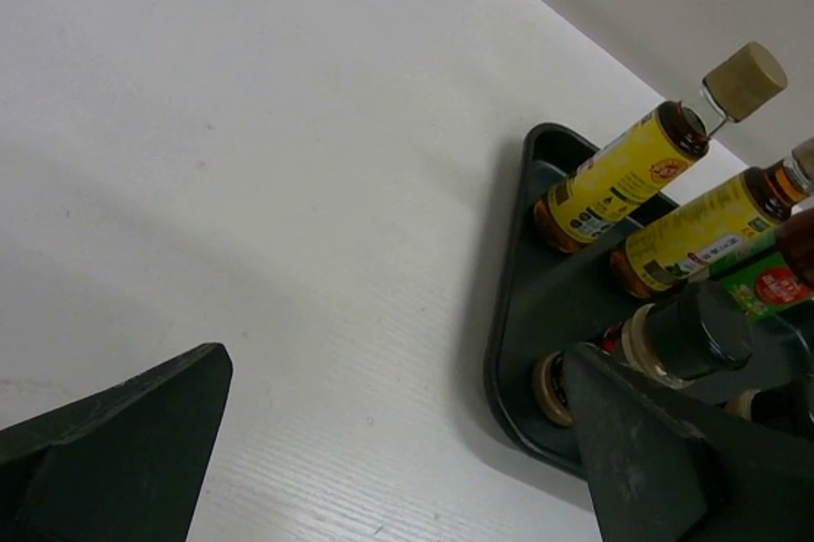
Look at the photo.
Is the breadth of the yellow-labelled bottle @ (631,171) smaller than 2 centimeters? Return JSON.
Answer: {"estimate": false}
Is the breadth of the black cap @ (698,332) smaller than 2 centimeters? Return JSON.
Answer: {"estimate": false}
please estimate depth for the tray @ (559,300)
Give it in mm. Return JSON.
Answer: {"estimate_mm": 355}
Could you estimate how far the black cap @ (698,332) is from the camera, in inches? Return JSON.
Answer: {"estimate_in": 9.1}
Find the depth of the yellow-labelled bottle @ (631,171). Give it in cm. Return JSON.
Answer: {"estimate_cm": 31.5}
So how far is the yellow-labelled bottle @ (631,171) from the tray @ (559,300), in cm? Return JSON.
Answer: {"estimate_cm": 8.8}
